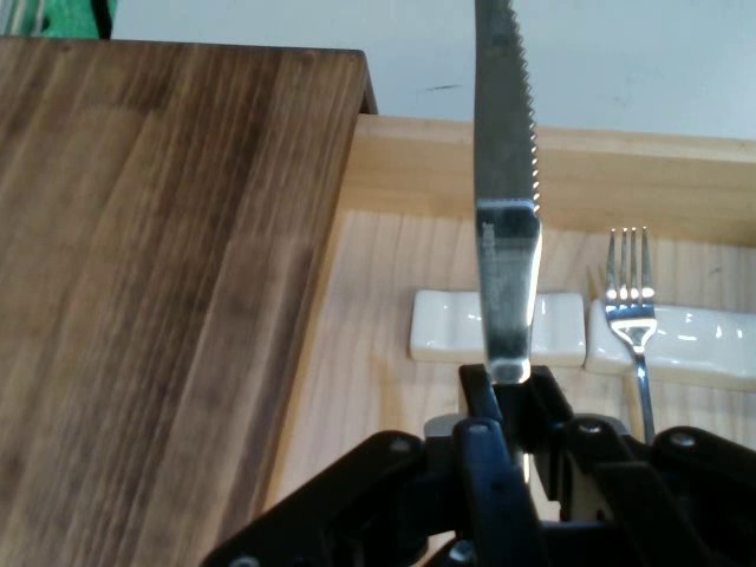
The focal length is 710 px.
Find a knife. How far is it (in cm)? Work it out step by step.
Location: (508, 223)
Edge pixels: (474, 193), (536, 189)
Apparent size = sqrt((536 - 474)**2 + (193 - 189)**2) = 62 px
Real size ~ 1.3 cm
Depth = focal length * real size / apparent size = 710 * 1.3 / 62 = 14.9 cm
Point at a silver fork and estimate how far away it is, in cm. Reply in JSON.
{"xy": [629, 306], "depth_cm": 42.1}
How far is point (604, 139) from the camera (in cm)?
40.4
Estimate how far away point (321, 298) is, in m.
0.483
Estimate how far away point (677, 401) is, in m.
0.420
